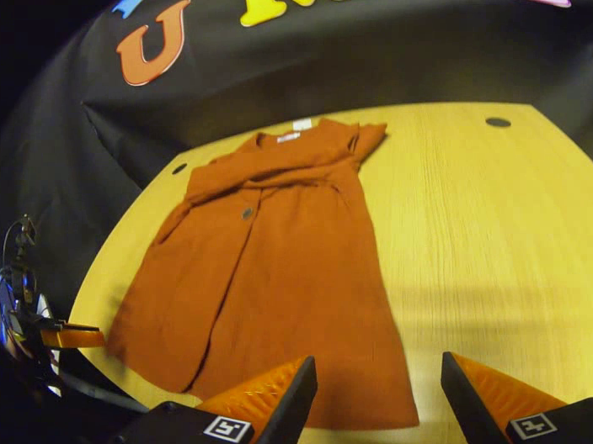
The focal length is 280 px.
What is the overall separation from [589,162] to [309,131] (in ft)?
1.857

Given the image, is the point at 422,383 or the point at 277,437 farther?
the point at 422,383

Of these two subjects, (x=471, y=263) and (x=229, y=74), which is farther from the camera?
(x=229, y=74)

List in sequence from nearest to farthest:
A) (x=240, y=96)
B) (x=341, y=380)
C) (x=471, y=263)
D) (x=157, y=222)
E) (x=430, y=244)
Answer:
1. (x=341, y=380)
2. (x=471, y=263)
3. (x=430, y=244)
4. (x=157, y=222)
5. (x=240, y=96)

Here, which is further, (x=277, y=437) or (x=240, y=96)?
(x=240, y=96)

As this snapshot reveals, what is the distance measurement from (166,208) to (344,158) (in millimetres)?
411

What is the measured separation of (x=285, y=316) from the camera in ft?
0.817

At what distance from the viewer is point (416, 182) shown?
343 mm

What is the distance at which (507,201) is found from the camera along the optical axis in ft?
0.838

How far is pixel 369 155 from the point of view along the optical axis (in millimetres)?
439

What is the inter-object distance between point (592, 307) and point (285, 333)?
11.89 inches

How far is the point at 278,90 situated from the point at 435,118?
0.397 meters

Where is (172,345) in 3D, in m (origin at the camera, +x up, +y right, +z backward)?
(-0.153, -0.161, -0.266)

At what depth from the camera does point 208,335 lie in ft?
0.852

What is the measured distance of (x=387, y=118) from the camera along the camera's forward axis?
21.92 inches

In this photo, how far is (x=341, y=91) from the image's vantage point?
598 millimetres

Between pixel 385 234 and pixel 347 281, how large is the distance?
0.264 feet

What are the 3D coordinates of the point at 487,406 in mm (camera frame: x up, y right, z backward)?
(-82, 67, -60)

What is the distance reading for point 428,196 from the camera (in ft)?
1.028

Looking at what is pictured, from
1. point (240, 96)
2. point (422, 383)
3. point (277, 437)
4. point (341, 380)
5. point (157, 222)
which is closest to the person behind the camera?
point (277, 437)

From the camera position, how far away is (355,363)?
0.623 ft

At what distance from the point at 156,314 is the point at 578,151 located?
0.746 metres

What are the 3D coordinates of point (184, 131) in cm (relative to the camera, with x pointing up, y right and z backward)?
(32.6, -38.2, -77.3)
